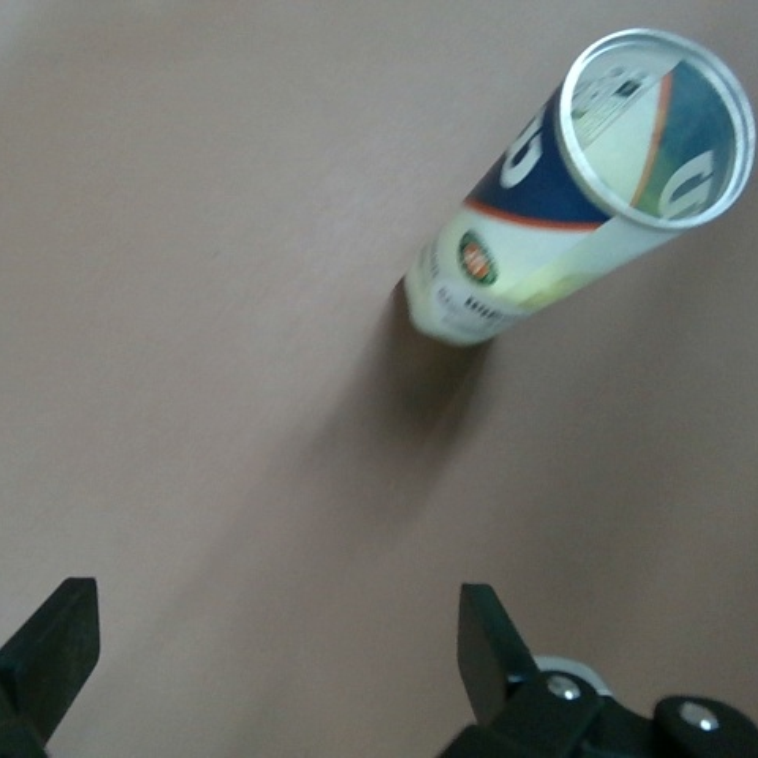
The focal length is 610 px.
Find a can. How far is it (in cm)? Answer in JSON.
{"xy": [637, 153], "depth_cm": 27.2}
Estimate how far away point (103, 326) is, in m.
0.383
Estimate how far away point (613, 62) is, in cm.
23.6
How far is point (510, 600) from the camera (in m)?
0.395
